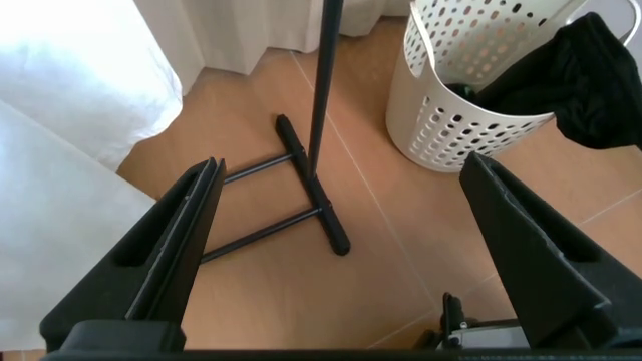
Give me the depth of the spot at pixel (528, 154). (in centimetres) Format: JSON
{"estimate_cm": 95.0}
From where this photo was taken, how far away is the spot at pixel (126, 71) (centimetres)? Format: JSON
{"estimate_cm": 43.6}
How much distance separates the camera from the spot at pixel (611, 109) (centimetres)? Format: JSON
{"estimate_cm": 58.6}
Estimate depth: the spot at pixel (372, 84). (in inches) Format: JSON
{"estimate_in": 39.7}
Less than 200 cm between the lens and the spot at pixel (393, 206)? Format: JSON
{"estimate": true}
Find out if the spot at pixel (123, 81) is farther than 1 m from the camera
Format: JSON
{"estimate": false}
